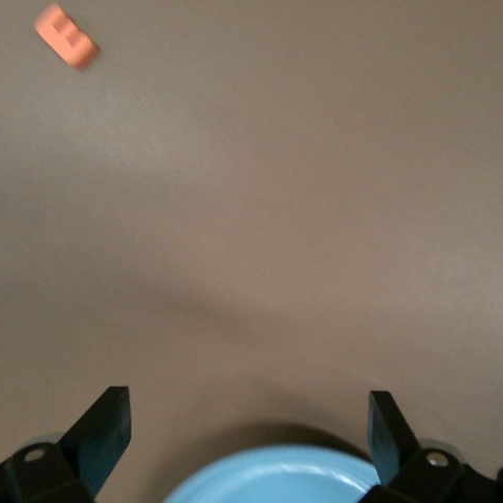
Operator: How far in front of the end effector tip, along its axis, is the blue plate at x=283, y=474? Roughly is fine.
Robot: 8 cm
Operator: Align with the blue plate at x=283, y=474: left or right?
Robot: Right
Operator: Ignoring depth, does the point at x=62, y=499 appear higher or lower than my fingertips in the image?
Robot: Lower
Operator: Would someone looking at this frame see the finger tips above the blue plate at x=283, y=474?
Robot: Yes
